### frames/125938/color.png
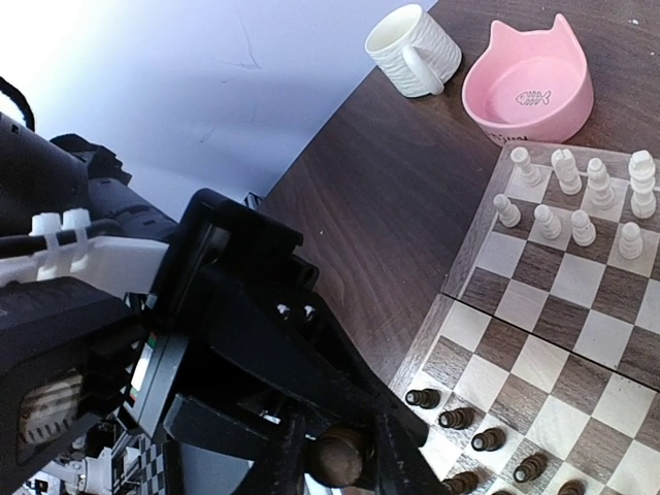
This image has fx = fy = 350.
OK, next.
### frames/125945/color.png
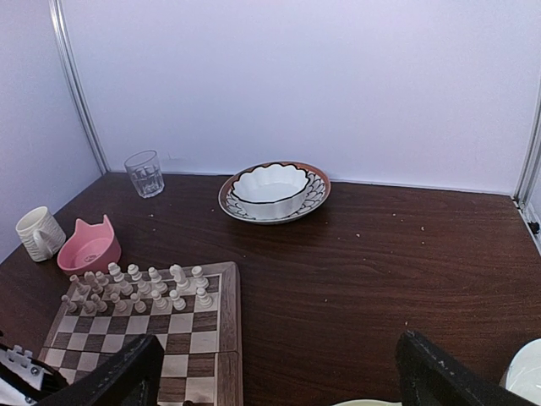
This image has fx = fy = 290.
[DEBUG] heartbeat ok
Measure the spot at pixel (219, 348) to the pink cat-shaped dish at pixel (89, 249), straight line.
approx 368 millimeters
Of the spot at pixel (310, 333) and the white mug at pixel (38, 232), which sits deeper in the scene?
The white mug at pixel (38, 232), I'd say.
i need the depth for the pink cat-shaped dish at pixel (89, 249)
I'd estimate 478 millimeters.
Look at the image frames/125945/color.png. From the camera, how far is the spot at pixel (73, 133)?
I'd estimate 738 millimeters.
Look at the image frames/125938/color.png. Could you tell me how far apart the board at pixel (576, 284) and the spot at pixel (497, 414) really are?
I'd say 96 millimeters.
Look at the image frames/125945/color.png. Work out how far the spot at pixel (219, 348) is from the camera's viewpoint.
281 millimeters.
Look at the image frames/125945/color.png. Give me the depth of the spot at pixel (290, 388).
The spot at pixel (290, 388) sits about 256 millimeters away.
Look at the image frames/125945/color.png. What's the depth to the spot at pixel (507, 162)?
459 millimeters, roughly.
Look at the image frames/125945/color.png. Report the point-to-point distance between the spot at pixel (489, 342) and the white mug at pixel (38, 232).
About 760 millimeters.
